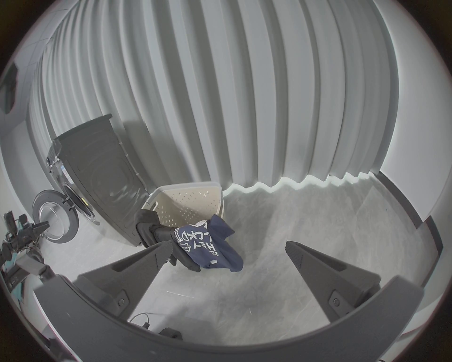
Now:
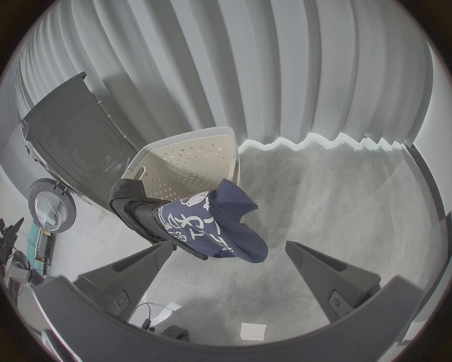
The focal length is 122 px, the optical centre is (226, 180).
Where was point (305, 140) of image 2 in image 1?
[278, 183]
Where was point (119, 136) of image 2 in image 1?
[133, 173]
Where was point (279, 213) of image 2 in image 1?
[254, 239]
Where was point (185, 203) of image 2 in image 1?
[194, 225]
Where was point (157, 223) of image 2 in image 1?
[172, 239]
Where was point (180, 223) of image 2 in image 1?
[189, 237]
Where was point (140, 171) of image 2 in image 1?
[154, 204]
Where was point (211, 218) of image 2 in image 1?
[208, 232]
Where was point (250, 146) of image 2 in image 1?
[235, 189]
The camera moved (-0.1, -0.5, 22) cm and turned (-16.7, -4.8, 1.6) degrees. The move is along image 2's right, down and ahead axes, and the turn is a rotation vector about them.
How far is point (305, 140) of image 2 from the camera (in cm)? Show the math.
Same point in image 1: (278, 183)
Lens distortion: too large to triangulate
Depth by eye ≈ 68.8 cm
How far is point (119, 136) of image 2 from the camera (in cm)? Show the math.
Same point in image 1: (133, 173)
Lens distortion: too large to triangulate
Depth by eye ≈ 53.0 cm
